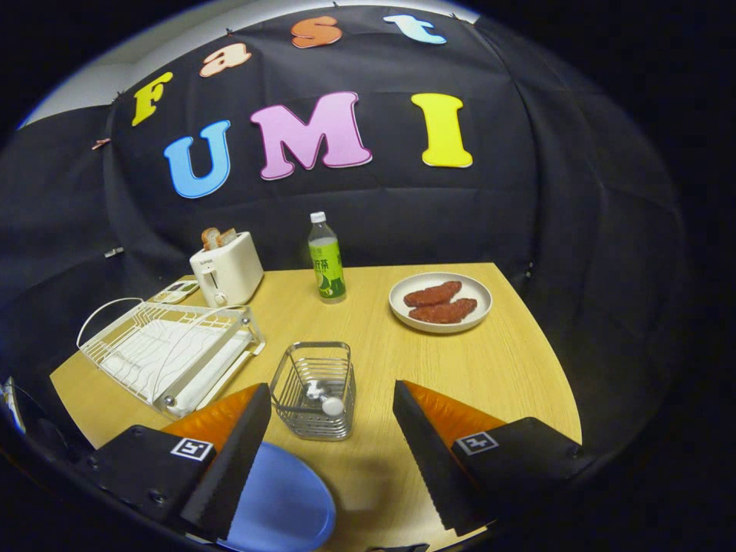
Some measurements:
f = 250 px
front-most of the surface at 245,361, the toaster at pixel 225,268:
The surface at 245,361.
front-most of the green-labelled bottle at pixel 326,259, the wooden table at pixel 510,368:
The wooden table.
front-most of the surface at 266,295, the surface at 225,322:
The surface at 225,322.
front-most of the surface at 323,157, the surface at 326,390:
The surface at 326,390.
